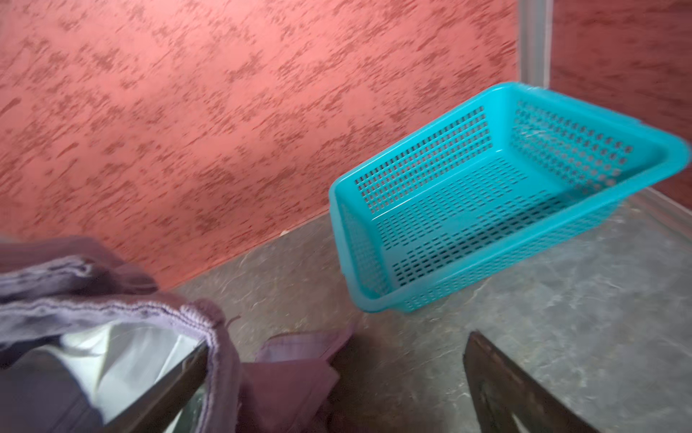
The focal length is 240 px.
Question for the scene: gripper goes 5 inches ahead in its facing direction — is the teal basket at (517,172) still beyond it?
yes
Compute the lateral displacement of the teal basket at (517,172) from the center of the fingertips. Answer in a sentence.
Laterally, the teal basket at (517,172) lies away from the gripper tips by 11.6 inches right.
